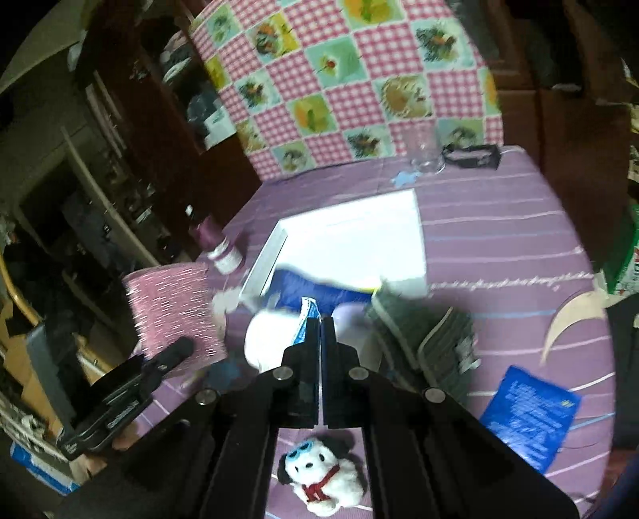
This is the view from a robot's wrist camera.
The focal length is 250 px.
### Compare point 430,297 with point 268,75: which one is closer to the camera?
point 430,297

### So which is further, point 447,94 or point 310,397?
point 447,94

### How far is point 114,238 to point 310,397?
3473 mm

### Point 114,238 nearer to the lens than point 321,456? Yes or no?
no

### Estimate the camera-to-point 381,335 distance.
205 mm

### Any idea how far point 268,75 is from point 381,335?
656 mm

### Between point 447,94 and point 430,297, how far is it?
462 mm

